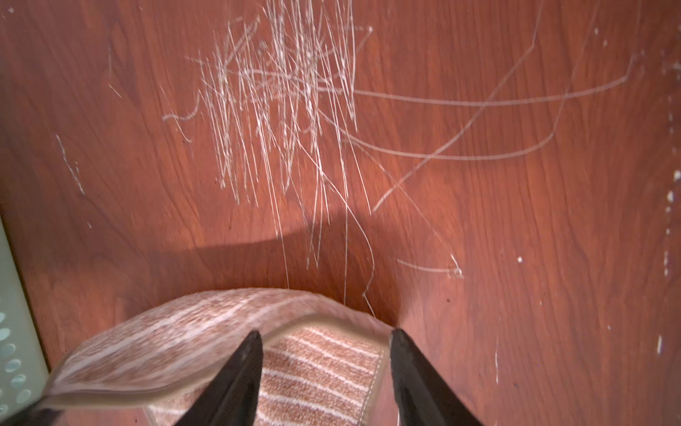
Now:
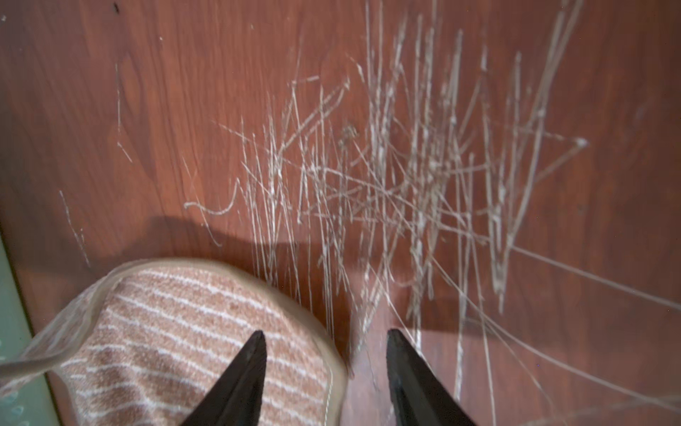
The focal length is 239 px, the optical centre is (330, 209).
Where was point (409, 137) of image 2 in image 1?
[294, 42]
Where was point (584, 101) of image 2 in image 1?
[367, 9]
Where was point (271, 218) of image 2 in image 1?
[223, 111]
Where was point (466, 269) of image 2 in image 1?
[335, 110]
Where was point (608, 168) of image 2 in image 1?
[383, 39]
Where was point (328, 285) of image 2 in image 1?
[264, 146]
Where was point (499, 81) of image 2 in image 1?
[330, 5]
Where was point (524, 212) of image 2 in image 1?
[355, 70]
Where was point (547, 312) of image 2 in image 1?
[377, 123]
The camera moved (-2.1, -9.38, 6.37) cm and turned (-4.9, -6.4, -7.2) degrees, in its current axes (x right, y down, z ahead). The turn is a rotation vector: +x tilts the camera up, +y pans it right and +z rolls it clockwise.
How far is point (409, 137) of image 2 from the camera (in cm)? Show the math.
Same point in image 1: (294, 42)
Lens distortion: small, but non-square pixels can throw off triangulation
Estimated depth: about 8.6 cm
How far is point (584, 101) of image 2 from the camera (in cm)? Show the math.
Same point in image 1: (367, 9)
Lens distortion: small, but non-square pixels can throw off triangulation
Estimated depth: about 7.0 cm
